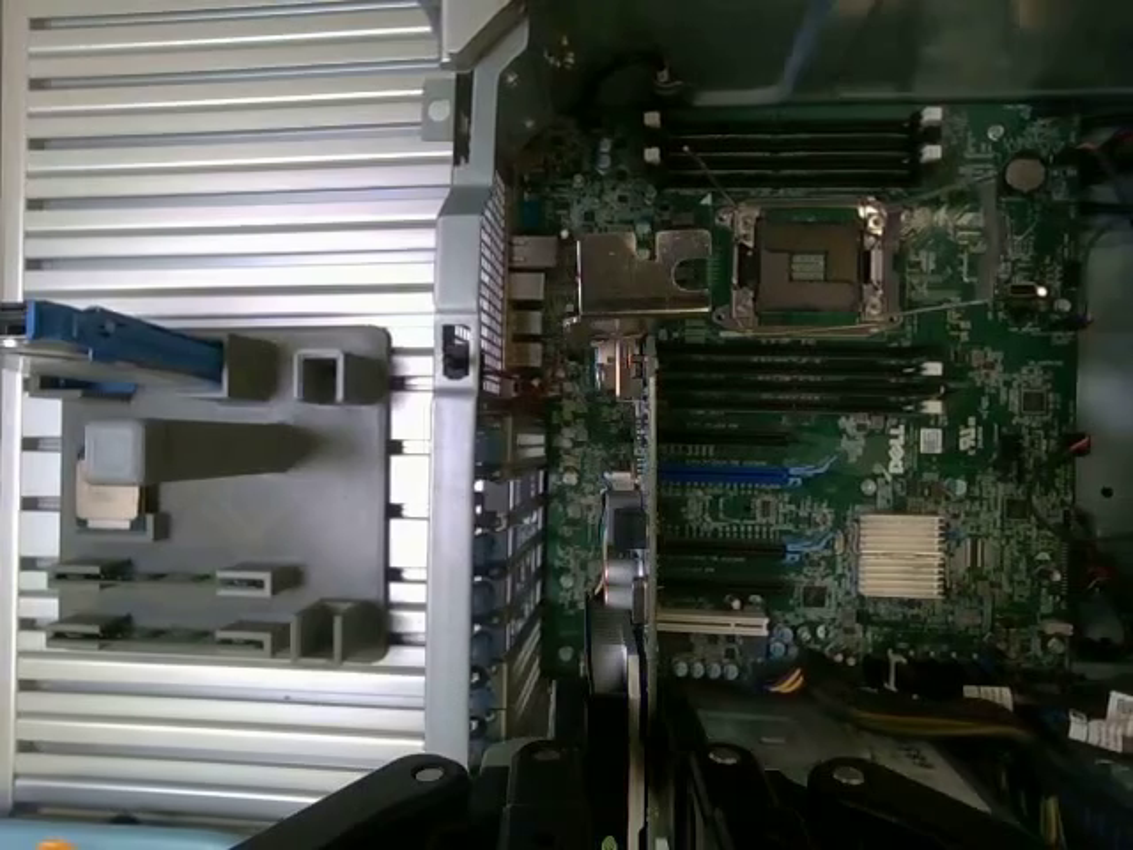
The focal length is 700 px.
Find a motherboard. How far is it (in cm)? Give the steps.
Position in the image: (868, 438)
Edge pixels: (547, 401), (1074, 382)
Size in pixels = √((1074 − 547)² + (401 − 382)²) = 527 px
Real size ≈ 28.4 cm
Distance from the camera = focal length × real size ÷ size in pixels = 700 × 28.4 ÷ 527 = 37.7 cm
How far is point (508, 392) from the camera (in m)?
0.368
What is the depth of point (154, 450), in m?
0.298
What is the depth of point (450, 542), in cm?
25.0
